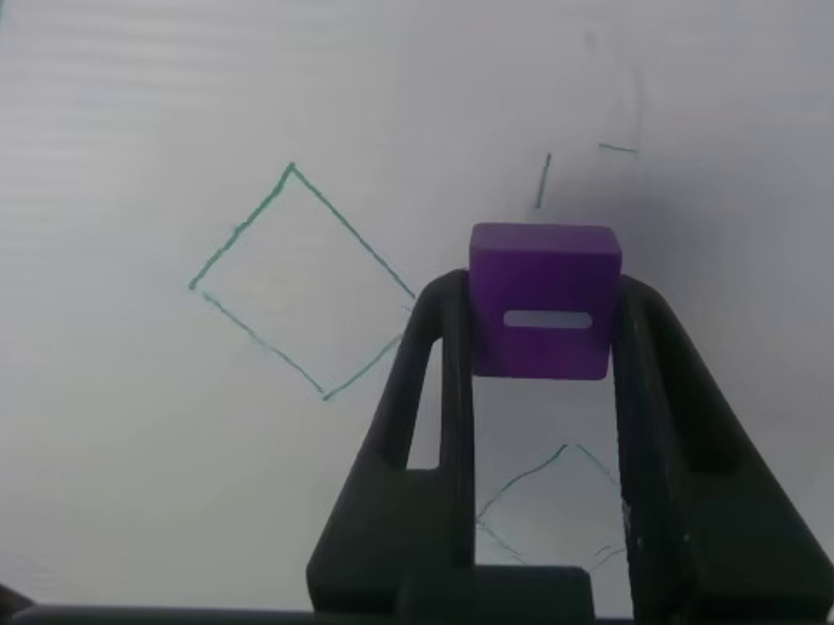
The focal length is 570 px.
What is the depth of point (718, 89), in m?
0.12
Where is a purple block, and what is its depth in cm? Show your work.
Position in the image: (542, 268)
Edge pixels: (541, 378), (546, 225)
Size in the image = √((546 − 541)² + (378 − 225)²) = 153 px
True size ≈ 3.2 cm
Distance from the camera = focal length × true size / size in the image = 570 × 3.2 / 153 = 11.9 cm
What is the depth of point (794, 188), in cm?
13.5
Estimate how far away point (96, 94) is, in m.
0.12
